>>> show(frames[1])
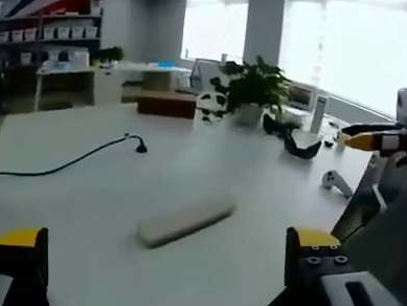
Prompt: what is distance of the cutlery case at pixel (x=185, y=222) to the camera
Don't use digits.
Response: Eighteen inches.

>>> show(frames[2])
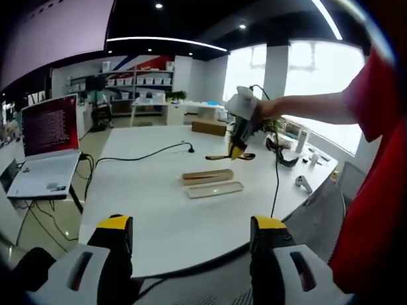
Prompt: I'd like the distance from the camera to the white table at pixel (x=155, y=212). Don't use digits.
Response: Sixteen inches.

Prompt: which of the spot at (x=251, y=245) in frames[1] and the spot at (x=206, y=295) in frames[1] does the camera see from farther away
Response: The spot at (x=251, y=245) in frames[1].

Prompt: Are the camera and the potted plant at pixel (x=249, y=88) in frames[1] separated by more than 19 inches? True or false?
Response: True.

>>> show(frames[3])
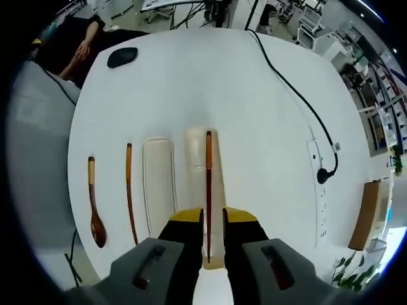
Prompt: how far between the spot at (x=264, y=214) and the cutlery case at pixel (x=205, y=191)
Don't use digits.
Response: Five inches.

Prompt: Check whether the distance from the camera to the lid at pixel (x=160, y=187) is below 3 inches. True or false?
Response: False.

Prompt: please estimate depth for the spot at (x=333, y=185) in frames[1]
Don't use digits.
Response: Twenty-six inches.

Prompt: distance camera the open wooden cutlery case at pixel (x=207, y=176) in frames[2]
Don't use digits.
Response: Twenty-four inches.

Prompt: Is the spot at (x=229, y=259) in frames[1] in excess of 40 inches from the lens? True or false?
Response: False.

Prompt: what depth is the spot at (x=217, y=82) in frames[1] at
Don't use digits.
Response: Forty-four inches.

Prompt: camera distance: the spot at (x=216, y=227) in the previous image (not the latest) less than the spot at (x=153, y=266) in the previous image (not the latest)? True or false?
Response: False.

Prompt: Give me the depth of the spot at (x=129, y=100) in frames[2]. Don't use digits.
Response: One hundred ninety-three inches.

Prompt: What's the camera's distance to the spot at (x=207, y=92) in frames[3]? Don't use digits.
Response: Ten inches.

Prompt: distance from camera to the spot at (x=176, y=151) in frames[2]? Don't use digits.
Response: Thirty-two inches.

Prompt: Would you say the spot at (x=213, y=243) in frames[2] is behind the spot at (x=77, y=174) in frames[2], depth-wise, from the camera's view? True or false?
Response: False.

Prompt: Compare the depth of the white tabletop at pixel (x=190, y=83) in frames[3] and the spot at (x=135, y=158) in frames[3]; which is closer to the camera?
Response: The spot at (x=135, y=158) in frames[3].

